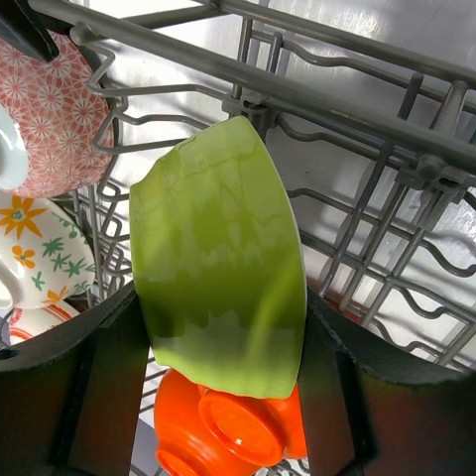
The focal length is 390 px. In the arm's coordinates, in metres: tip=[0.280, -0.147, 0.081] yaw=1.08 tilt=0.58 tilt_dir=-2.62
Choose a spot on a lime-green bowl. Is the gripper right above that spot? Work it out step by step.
Lime-green bowl: pixel (218, 267)
Going straight down, the gripper lands at: (225, 286)
Offset right in the picture ≈ 0.013 m
Offset up in the picture ≈ 0.029 m
Picture right, in the arm's axes = (cos(yaw), sin(yaw)) = (cos(1.08), sin(1.08)) = (0.471, 0.882)
Picture up, in the arm's axes = (-sin(yaw), cos(yaw)) = (-0.882, 0.471)
Move = offset right · picture right + offset up · picture up = 0.013 · (0.471, 0.882) + 0.029 · (-0.882, 0.471) = (-0.019, 0.025) m
Goal = tip + move = (0.280, -0.147) + (-0.019, 0.025) = (0.261, -0.122) m
Length of the move = √((-0.019)² + 0.025²) = 0.031 m
Lined up (within 0.02 m)? 0.031 ≥ 0.02, so no
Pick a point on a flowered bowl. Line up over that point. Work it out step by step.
Flowered bowl: pixel (22, 257)
Going straight down, the gripper lands at: (225, 286)
Offset right in the picture ≈ -0.183 m
Offset up in the picture ≈ -0.065 m, ignoring height (the point only appears above the landing spot because of the viewpoint)
Picture right, in the arm's axes = (cos(yaw), sin(yaw)) = (cos(1.08), sin(1.08)) = (0.471, 0.882)
Picture up, in the arm's axes = (-sin(yaw), cos(yaw)) = (-0.882, 0.471)
Move = offset right · picture right + offset up · picture up = -0.183 · (0.471, 0.882) + (-0.065) · (-0.882, 0.471) = (-0.029, -0.192) m
Goal = tip + move = (0.280, -0.147) + (-0.029, -0.192) = (0.251, -0.339) m
Length of the move = √((-0.029)² + (-0.192)²) = 0.194 m
Already lined up (within 0.02 m)? 0.194 ≥ 0.02, so no
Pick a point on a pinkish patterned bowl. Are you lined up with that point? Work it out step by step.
Pinkish patterned bowl: pixel (14, 121)
Going straight down, the gripper lands at: (225, 286)
Offset right in the picture ≈ -0.134 m
Offset up in the picture ≈ 0.040 m
Picture right, in the arm's axes = (cos(yaw), sin(yaw)) = (cos(1.08), sin(1.08)) = (0.471, 0.882)
Picture up, in the arm's axes = (-sin(yaw), cos(yaw)) = (-0.882, 0.471)
Move = offset right · picture right + offset up · picture up = -0.134 · (0.471, 0.882) + 0.040 · (-0.882, 0.471) = (-0.098, -0.099) m
Goal = tip + move = (0.280, -0.147) + (-0.098, -0.099) = (0.182, -0.246) m
Length of the move = √((-0.098)² + (-0.099)²) = 0.139 m
Lined up (within 0.02 m)? 0.139 ≥ 0.02, so no
